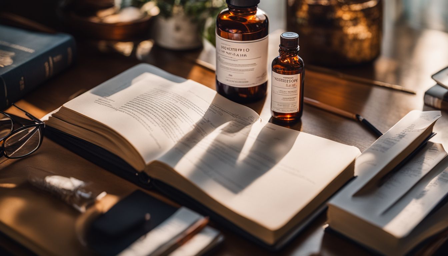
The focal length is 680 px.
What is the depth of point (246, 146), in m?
0.615
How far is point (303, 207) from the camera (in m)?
0.555
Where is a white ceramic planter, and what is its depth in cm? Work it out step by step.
Pixel: (177, 32)
Edge pixels: (153, 27), (201, 38)
Size in pixels = √((201 - 153)² + (38 - 27)²) = 49 px
True size ≈ 6.3 cm
Depth = focal length · true size / size in pixels = 680 · 6.3 / 49 = 87.4 cm
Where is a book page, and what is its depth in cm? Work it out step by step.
Pixel: (260, 168)
Edge pixels: (158, 159), (342, 171)
Size in pixels = √((342 - 158)² + (171 - 159)²) = 184 px
True size ≈ 16.1 cm
Depth = focal length · true size / size in pixels = 680 · 16.1 / 184 = 59.5 cm
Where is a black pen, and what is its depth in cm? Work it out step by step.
Pixel: (343, 114)
Edge pixels: (303, 97), (382, 133)
Size in pixels = √((382 - 303)² + (133 - 97)²) = 87 px
True size ≈ 9.1 cm
Depth = focal length · true size / size in pixels = 680 · 9.1 / 87 = 71.1 cm
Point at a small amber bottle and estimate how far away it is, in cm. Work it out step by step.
Pixel: (287, 80)
Edge pixels: (286, 120), (289, 32)
Size in pixels = √((289 - 286)² + (120 - 32)²) = 88 px
True size ≈ 8.7 cm
Depth = focal length · true size / size in pixels = 680 · 8.7 / 88 = 67.2 cm
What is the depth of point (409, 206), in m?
0.558
